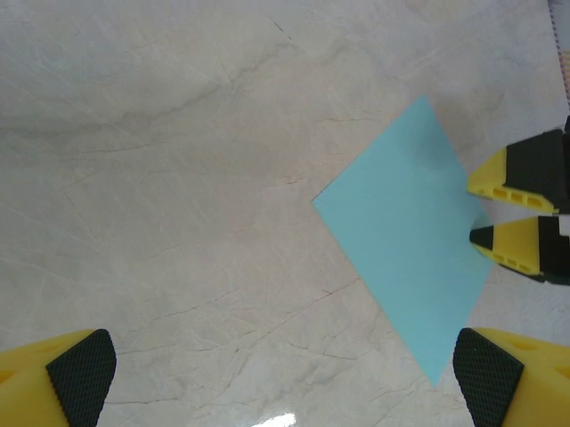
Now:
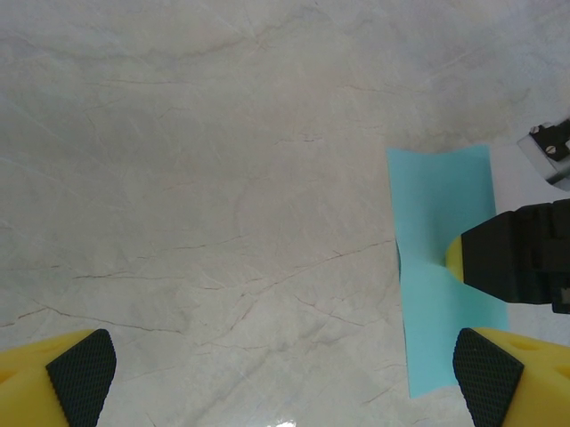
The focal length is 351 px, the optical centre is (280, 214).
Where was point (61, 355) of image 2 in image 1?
on the gripper
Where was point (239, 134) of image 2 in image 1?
[221, 188]
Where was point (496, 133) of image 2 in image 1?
[474, 144]
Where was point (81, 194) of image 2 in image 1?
[66, 277]
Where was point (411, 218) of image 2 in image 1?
[397, 244]
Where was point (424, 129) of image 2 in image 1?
[404, 151]
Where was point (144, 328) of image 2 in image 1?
[142, 401]
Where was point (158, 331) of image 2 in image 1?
[155, 402]
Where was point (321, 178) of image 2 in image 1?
[306, 219]
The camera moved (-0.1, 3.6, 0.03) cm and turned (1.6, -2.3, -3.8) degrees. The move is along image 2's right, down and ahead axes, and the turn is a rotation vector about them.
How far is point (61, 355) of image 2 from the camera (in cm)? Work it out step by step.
Same point in image 1: it moves with the camera, so can't triangulate
Depth by eye ≈ 7.3 cm
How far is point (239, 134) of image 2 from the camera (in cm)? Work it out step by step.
Same point in image 1: (221, 188)
Lens distortion: small
Corrected for the turn = (221, 188) rotated by (-1.6, 2.3, 3.8) degrees = (237, 195)
Disparity in y = 195 − 134 = 61 px
Pixels from centre = 195 − 214 = -19 px
Depth = (focal length × move down − pixels from centre × move ahead) / disparity = (351 × 3.6 − (-19) × 0.03) / 61 = (1263.6 − (-0.57)) / 61 = 1264.17 / 61 = 20.7 cm
